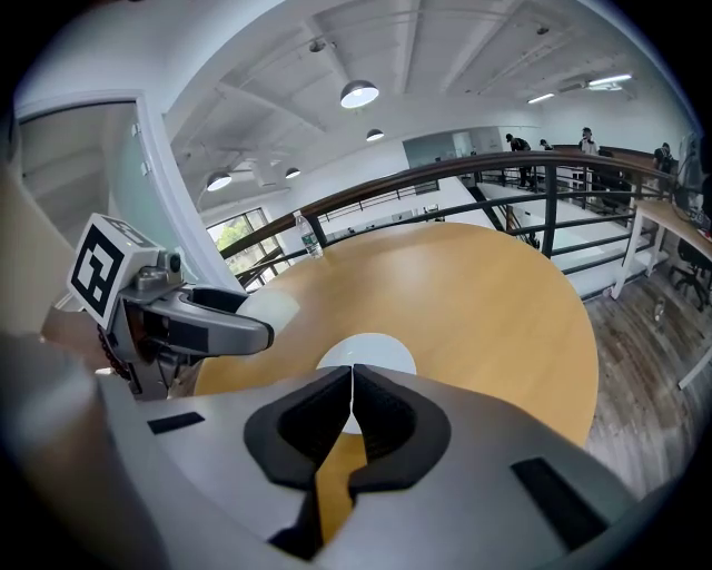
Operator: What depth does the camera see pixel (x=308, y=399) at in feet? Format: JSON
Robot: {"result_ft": 0.2}
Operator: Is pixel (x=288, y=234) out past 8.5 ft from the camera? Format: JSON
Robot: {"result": true}
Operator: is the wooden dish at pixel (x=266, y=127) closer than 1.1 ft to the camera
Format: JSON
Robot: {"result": null}
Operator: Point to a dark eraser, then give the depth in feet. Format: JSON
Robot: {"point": null, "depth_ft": null}
